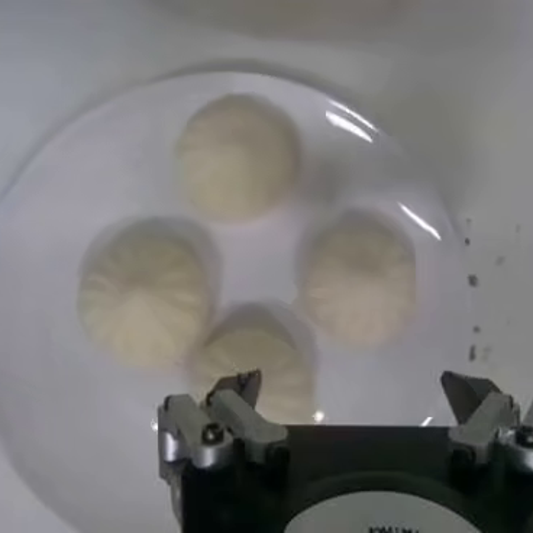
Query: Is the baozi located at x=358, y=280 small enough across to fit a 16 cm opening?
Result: Yep
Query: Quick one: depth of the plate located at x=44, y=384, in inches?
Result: 11.4 in
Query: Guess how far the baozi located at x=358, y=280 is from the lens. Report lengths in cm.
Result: 34.2 cm
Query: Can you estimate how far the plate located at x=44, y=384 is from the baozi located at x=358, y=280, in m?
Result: 0.212 m
